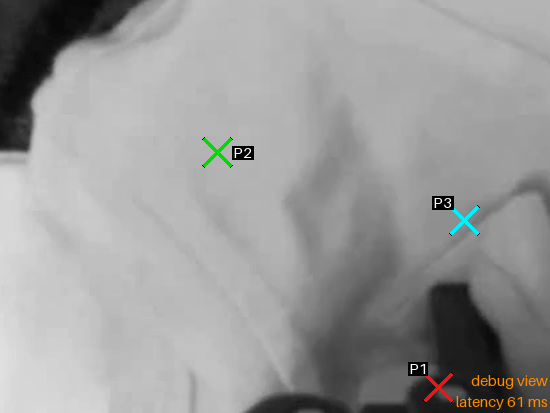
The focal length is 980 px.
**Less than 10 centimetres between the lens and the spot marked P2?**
no

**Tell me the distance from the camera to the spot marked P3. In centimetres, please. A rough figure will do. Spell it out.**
sixteen centimetres

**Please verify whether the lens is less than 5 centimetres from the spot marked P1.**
no

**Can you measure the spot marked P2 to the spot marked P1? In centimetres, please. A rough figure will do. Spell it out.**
six centimetres

